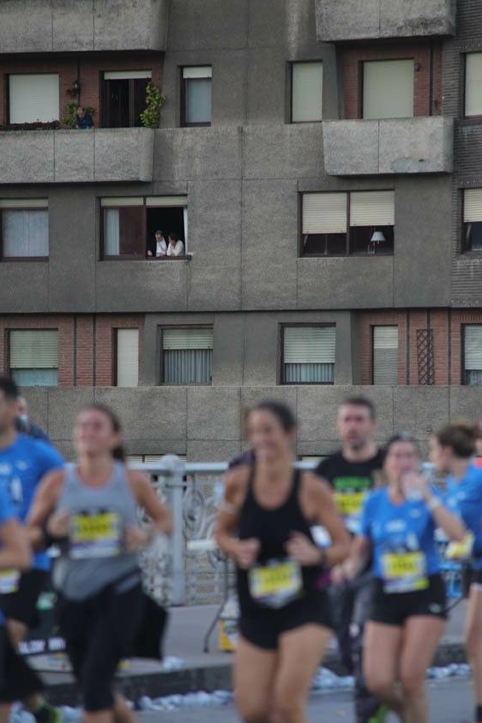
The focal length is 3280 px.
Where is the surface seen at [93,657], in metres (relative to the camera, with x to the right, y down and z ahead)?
(-0.65, 1.30, 14.40)

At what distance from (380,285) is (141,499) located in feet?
194

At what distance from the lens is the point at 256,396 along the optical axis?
75.4m

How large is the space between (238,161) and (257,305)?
335 cm

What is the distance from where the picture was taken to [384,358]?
246 ft

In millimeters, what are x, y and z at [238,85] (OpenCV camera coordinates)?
(-69, -6371, 75654)

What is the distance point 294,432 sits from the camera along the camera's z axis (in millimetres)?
14523

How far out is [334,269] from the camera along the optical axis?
244 ft

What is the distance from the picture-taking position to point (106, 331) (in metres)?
77.5

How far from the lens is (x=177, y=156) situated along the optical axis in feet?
249

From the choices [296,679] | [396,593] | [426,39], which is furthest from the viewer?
[426,39]

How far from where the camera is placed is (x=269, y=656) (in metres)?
14.4

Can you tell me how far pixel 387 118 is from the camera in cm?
7335

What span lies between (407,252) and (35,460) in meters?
57.1

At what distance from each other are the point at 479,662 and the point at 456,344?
183 ft

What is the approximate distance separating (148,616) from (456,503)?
12.5 ft

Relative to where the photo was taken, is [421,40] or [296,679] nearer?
[296,679]

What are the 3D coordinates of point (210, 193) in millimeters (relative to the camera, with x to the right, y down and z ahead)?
(-696, -3871, 75516)

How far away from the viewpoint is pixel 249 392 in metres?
75.3

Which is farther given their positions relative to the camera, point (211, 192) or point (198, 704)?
point (211, 192)

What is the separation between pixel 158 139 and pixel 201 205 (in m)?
1.87

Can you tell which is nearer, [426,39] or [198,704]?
[198,704]

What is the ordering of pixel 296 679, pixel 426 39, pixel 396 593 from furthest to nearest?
pixel 426 39, pixel 396 593, pixel 296 679
